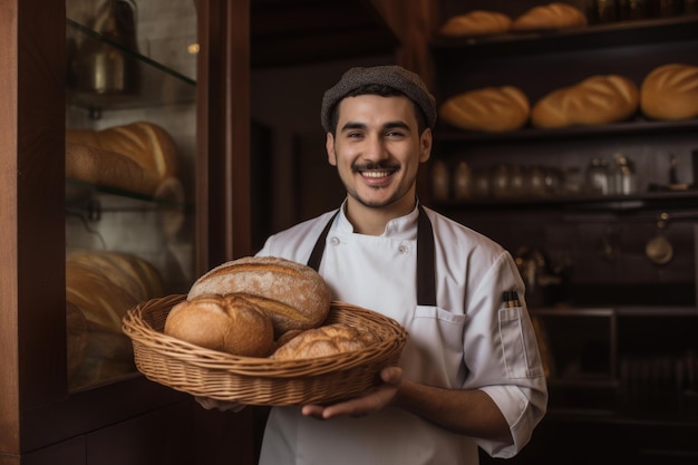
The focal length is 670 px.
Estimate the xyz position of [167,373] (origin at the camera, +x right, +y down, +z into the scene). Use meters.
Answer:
(-0.26, 0.20, 0.95)

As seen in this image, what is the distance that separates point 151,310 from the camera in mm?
1135

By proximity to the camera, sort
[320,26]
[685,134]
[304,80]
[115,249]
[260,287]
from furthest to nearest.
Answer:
[304,80], [685,134], [320,26], [115,249], [260,287]

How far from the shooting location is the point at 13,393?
99 cm

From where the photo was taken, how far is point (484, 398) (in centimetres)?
123

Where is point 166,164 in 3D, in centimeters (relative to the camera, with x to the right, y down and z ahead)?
(-41, -15, 152)

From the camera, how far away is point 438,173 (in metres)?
3.11

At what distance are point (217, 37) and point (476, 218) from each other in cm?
209

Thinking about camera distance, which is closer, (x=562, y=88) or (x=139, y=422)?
(x=139, y=422)

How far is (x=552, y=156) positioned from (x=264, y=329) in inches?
103

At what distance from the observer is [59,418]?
1.08 metres

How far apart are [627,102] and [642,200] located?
434mm

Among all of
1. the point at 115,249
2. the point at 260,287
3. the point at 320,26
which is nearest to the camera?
the point at 260,287

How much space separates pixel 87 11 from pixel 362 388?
89 cm

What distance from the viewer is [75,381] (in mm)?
1154

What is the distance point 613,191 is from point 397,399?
2210mm

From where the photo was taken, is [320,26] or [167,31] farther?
[320,26]

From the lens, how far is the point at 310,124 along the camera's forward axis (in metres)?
3.74

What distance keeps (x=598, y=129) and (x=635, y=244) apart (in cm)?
61

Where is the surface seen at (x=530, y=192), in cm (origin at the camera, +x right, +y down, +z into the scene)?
(82, -18, 301)

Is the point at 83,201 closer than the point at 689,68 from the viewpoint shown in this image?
Yes

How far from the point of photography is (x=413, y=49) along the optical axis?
2.92 metres

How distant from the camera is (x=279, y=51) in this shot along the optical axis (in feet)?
9.89
